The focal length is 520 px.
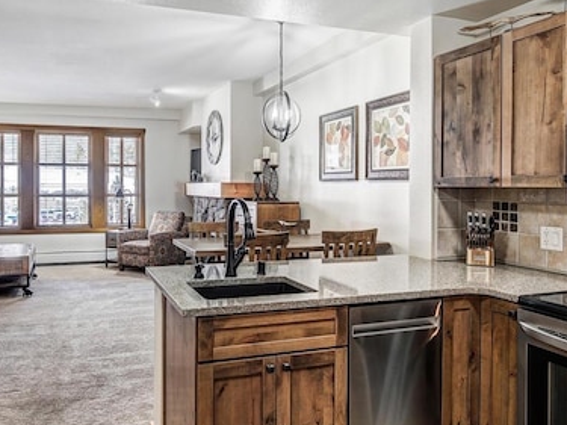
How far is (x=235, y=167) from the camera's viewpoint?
20.3 feet

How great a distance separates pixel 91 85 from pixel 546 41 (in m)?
5.37

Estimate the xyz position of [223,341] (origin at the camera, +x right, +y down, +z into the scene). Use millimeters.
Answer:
(-232, 478, 1962)

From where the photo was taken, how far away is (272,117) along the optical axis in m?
4.45

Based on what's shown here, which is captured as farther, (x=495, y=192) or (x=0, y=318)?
(x=0, y=318)

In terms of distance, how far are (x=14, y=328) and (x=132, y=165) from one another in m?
4.38

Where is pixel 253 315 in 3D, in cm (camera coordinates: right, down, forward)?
(-12, 39, 201)

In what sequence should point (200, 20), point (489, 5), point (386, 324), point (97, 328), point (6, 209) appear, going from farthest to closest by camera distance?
point (6, 209) → point (97, 328) → point (200, 20) → point (489, 5) → point (386, 324)

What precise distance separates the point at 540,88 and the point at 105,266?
687 cm

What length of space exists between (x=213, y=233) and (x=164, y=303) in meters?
2.48

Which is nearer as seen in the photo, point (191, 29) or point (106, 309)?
point (191, 29)

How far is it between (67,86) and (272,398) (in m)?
5.60

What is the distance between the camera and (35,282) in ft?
21.8

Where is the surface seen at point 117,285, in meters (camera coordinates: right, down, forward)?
(-2.14, 0.93, 6.54)

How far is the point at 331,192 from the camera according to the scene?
16.0ft

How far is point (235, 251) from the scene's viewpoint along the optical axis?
2.68 meters

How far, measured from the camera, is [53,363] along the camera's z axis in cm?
378

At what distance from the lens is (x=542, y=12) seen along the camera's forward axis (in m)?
2.61

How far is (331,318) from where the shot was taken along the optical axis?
2170 mm

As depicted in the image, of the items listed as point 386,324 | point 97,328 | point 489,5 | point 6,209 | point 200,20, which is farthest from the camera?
point 6,209

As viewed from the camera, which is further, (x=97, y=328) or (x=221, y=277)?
(x=97, y=328)

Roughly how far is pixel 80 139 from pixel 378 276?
22.6 feet

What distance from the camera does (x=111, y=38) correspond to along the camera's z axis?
425 centimetres
